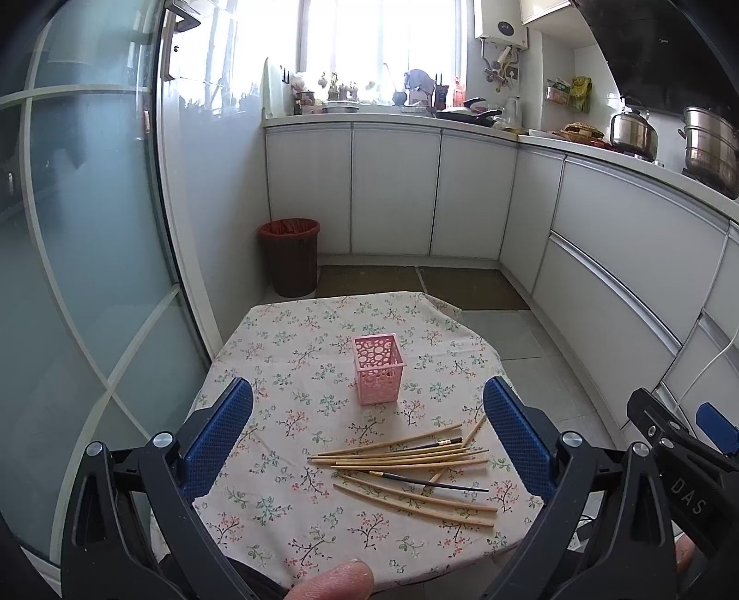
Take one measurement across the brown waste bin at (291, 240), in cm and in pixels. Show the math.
True size: about 22.1 cm
Opposite edges: (265, 258), (316, 258)
Apparent size = 316 - 265 = 51 px
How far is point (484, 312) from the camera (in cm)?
118.2
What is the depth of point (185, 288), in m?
0.459
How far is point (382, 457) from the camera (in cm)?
38.8
